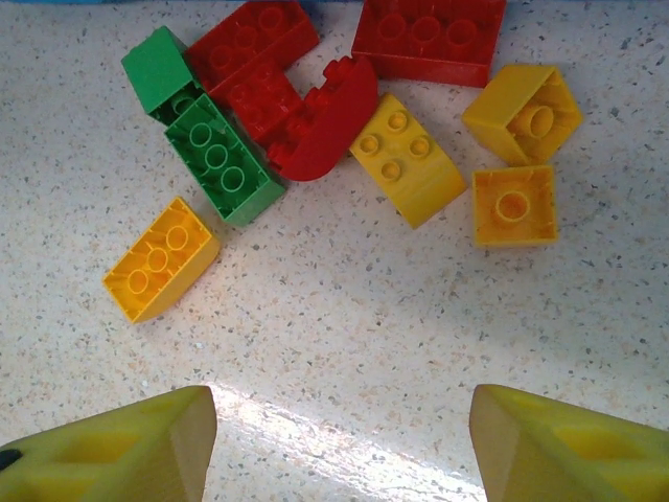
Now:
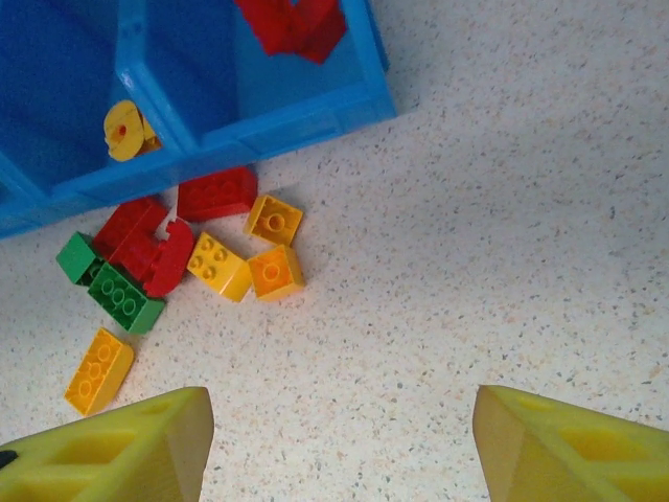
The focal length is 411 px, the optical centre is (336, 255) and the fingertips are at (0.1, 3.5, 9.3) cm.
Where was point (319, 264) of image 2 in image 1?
[577, 214]
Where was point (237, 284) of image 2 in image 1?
[426, 202]
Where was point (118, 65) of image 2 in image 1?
out of view
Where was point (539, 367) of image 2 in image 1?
out of view
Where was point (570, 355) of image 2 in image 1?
out of view
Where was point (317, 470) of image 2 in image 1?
out of view
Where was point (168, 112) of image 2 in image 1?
out of view
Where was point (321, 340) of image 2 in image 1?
[545, 335]
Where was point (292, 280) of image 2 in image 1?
[553, 234]
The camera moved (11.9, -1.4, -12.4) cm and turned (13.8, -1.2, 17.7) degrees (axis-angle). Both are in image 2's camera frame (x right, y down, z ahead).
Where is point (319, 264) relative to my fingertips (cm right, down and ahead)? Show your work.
In image 1: (577, 214)
Lens distortion: small
Corrected for the turn = (577, 214) rotated by (-13.8, 1.2, -17.7) degrees = (576, 239)
Parallax in x = 576 - 319 = 257 px
Pixels from centre = 576 - 336 = 240 px
Depth = (focal length * move right - pixels from centre * move ahead) / parallax = (411 * 11.9 - 240 * (-12.4)) / 257 = (4890.9 - (-2976)) / 257 = 7866.9 / 257 = 30.6 cm
Right of the camera = (x - centre x) * depth / focal length = (319 - 336) * 30.6 / 411 = -1.3 cm
Down from the camera = (y - centre y) * depth / focal length = (264 - 255) * 30.6 / 411 = 0.7 cm
From the fingertips = (right, down, depth) - fingertips = (-1.3, 0.7, 30.6) - (0.1, 3.5, 9.3) = (-1.4, -2.8, 21.3) cm
If I closed now, would that point be between the fingertips? no
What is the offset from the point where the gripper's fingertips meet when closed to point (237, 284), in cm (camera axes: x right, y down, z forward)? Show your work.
In image 1: (426, 202)
Lens distortion: small
Corrected for the turn = (426, 202) rotated by (-13.8, 1.2, -17.7) degrees = (429, 274)
Parallax in x = 429 - 237 = 192 px
Pixels from centre = 429 - 336 = 93 px
Depth = (focal length * move right - pixels from centre * move ahead) / parallax = (411 * 11.9 - 93 * (-12.4)) / 192 = (4890.9 - (-1153.2)) / 192 = 6044.1 / 192 = 31.5 cm
Right of the camera = (x - centre x) * depth / focal length = (237 - 336) * 31.5 / 411 = -7.6 cm
Down from the camera = (y - centre y) * depth / focal length = (284 - 255) * 31.5 / 411 = 2.2 cm
From the fingertips = (right, down, depth) - fingertips = (-7.6, 2.2, 31.5) - (0.1, 3.5, 9.3) = (-7.7, -1.3, 22.2) cm
If I closed now, would that point be between the fingertips? no
